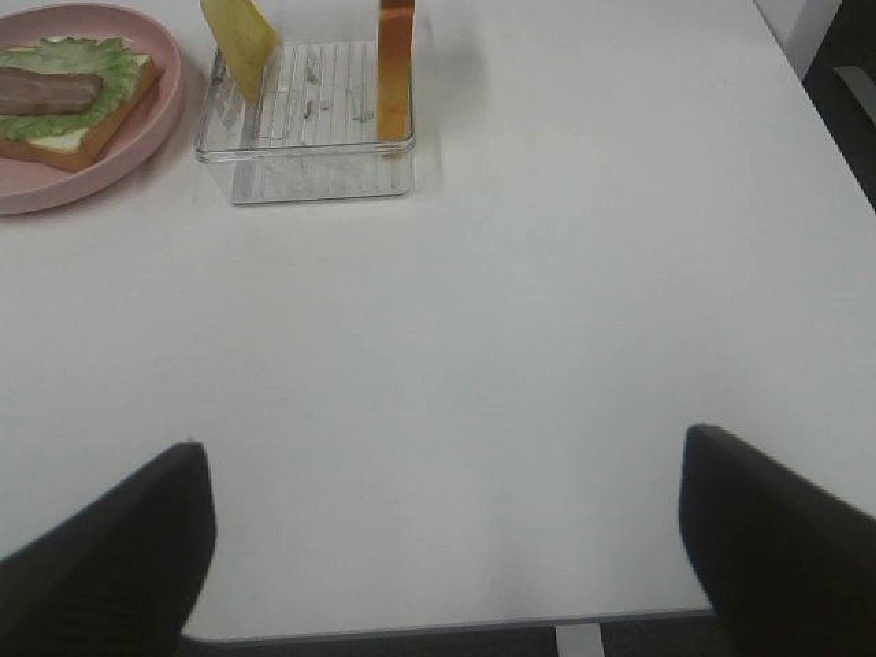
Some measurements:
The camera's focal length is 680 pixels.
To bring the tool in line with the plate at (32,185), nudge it left.
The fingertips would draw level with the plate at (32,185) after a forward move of 353 millimeters.
